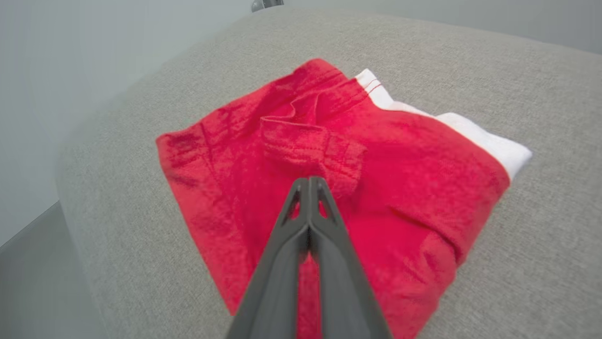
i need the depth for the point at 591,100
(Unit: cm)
Approximately 20.2 centimetres.
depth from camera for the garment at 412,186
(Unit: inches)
Approximately 5.6 inches.
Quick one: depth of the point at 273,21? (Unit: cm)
Approximately 44.8 centimetres.
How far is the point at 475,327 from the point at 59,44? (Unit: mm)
Approximately 872 millimetres.
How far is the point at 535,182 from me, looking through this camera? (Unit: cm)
Approximately 16.8 centimetres.
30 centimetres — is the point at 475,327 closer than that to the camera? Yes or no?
Yes.
